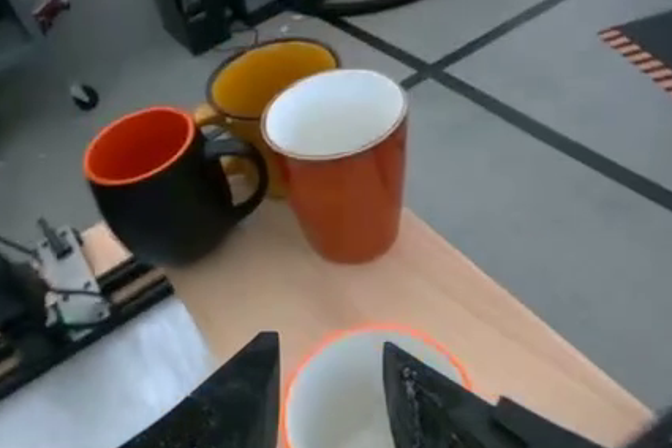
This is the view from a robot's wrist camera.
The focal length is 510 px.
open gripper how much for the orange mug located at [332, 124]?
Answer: It measures about 7.9 centimetres.
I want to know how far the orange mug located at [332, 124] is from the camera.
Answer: I'd estimate 32.2 centimetres.
